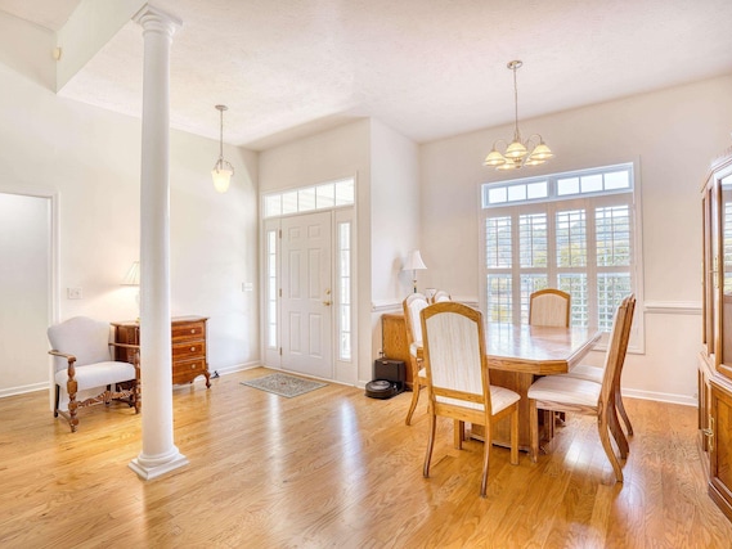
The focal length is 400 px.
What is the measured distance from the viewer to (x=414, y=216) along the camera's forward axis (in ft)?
17.3

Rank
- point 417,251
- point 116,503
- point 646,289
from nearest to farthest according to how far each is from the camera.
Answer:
1. point 116,503
2. point 646,289
3. point 417,251

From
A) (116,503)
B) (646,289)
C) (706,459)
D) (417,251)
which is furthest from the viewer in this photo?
(417,251)

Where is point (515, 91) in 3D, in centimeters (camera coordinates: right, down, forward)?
(145, -178, 393)

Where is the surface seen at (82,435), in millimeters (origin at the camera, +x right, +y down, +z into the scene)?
(-2259, 1282, 3116)

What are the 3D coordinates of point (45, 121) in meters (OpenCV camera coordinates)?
(-3.13, -1.50, 3.81)

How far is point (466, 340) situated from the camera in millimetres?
2358

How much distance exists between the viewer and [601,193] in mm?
4236

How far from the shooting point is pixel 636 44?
10.3ft

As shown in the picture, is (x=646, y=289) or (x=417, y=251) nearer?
(x=646, y=289)

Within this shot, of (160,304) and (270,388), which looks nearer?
(160,304)

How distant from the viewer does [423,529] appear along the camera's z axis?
198cm

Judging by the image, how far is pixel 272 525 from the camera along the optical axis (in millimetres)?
2011

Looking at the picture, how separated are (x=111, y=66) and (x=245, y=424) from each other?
3.22m

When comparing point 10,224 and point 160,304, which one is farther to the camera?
point 10,224

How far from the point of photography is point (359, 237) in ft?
15.0

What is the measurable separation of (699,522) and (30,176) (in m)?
5.60

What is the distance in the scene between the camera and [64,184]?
3.93 m

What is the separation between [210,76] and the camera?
11.5 feet

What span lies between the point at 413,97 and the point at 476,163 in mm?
1374

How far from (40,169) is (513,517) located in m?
4.85

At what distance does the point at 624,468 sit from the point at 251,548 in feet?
7.61

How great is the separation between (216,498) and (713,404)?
9.29ft
